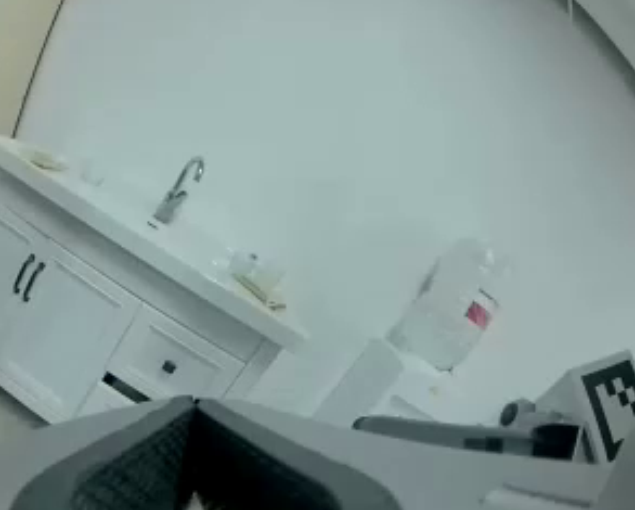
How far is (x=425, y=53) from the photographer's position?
1.24 metres

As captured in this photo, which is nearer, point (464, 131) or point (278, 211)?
point (278, 211)

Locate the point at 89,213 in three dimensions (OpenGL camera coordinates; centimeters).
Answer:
(-48.5, 9.1, -58.7)

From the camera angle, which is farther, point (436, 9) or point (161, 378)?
point (436, 9)

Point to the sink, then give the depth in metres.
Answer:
(180, 196), 0.987 metres

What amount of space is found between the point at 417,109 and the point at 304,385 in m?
1.14

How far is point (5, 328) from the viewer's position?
0.59 meters

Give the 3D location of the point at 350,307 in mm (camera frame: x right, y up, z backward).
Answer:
(125, -195, -1283)

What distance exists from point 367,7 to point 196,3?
676 mm

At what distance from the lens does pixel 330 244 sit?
1237 mm

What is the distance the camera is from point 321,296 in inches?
49.32

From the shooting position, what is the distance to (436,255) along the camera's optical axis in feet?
4.39

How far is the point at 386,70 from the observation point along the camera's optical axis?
121.4 cm

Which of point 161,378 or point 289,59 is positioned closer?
point 161,378

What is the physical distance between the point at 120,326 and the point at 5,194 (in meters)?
0.47

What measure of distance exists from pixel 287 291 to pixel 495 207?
91.7 centimetres

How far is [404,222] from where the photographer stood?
129.1cm

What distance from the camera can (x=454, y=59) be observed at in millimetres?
1276
